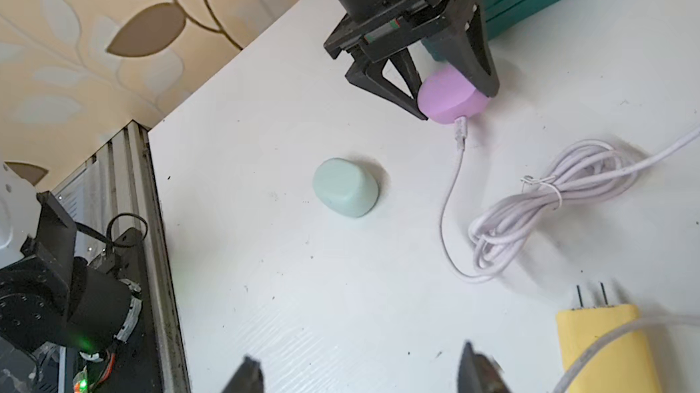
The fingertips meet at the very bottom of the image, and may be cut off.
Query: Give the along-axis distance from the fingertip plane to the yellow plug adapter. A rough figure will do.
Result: around 0.09 m
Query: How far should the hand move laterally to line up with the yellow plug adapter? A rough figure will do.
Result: right: 0.13 m
